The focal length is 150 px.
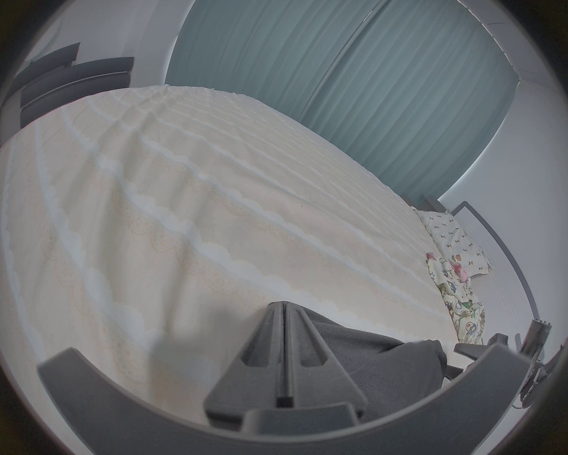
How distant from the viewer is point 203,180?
159 mm

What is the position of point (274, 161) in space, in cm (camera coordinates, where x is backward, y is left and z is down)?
(-28.4, 1.6, -12.8)

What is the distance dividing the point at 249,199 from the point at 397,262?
0.313 metres

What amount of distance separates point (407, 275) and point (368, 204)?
224 mm

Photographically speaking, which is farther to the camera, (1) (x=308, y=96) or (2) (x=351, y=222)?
(1) (x=308, y=96)

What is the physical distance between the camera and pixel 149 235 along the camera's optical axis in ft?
0.312

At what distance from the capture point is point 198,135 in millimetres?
219

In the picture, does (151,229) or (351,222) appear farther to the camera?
(351,222)

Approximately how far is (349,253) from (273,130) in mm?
444

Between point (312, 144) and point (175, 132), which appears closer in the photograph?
point (175, 132)

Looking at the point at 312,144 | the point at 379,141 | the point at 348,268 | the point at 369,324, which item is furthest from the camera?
the point at 379,141

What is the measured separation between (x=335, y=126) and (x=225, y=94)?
924 millimetres

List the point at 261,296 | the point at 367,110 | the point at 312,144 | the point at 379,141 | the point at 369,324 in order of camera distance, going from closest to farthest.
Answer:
the point at 261,296 → the point at 369,324 → the point at 312,144 → the point at 367,110 → the point at 379,141

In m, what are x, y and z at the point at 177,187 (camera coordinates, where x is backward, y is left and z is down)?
(-0.135, 0.107, -0.040)

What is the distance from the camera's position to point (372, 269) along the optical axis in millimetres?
209

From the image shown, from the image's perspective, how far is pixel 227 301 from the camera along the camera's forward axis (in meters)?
0.098

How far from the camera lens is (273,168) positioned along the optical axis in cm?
25.8

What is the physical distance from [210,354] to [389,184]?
5.810 feet

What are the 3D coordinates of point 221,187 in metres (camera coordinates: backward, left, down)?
(-0.167, 0.071, -0.046)

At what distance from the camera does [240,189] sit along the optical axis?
18.1 cm

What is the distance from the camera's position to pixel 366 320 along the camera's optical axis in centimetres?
14.3

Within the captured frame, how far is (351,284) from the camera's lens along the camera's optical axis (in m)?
0.167

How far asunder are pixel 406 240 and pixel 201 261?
55.5cm
